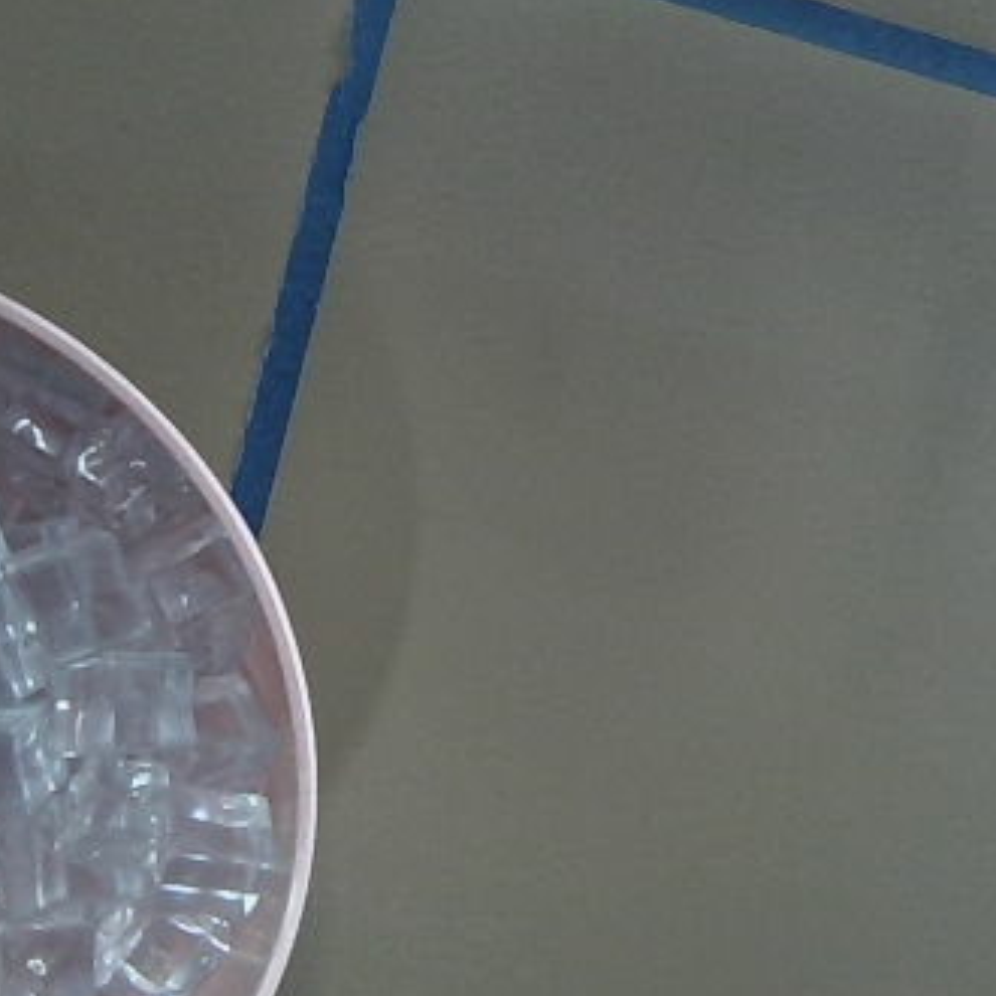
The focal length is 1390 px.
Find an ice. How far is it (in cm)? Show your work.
Position in the image: (116, 701)
Opposite edges: (52, 704), (191, 704)
Span in the image = 191 − 52 = 139 px
Physical span ≈ 3.0 cm
Depth = focal length × physical span ÷ span in the image = 1390 × 3.0 ÷ 139 = 30.0 cm
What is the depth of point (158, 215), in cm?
34.4
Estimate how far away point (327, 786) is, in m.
0.359
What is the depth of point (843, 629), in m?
0.361
